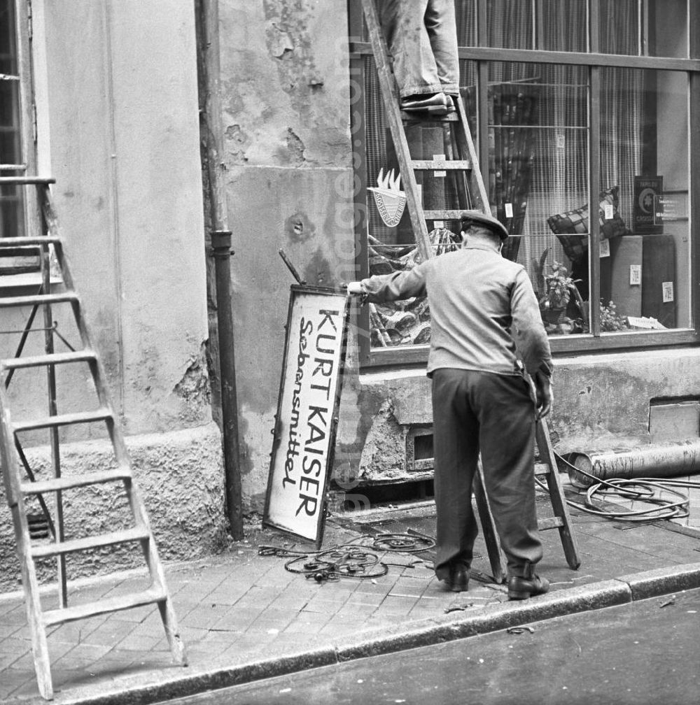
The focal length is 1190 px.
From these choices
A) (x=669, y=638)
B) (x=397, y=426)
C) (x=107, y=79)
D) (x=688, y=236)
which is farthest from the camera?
(x=688, y=236)

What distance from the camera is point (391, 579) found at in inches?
272

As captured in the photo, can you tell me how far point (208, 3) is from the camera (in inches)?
308

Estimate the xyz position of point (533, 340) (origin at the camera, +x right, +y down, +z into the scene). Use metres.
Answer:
(0.96, -0.06, 6.23)

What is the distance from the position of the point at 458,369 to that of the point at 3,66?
3.32 m

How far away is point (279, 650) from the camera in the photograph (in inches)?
224

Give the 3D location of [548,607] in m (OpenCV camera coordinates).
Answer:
(1.07, 1.37, 6.38)

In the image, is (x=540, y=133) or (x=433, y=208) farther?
(x=540, y=133)

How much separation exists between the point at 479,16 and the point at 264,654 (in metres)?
5.67

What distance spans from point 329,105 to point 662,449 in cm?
388

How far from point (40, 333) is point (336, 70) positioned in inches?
114

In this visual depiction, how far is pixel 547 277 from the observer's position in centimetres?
990

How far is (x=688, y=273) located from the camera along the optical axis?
10492 mm

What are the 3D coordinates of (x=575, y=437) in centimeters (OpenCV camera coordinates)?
(182, 68, 955)

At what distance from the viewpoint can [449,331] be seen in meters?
6.50

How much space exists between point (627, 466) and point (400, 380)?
2057 millimetres

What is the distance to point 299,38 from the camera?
8.20 meters

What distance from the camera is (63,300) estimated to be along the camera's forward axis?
562 centimetres

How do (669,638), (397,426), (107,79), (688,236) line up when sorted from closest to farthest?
1. (669,638)
2. (107,79)
3. (397,426)
4. (688,236)

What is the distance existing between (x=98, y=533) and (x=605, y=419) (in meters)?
4.46

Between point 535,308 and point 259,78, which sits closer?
point 535,308

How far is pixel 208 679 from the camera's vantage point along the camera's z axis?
17.8ft

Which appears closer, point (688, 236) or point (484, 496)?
point (484, 496)
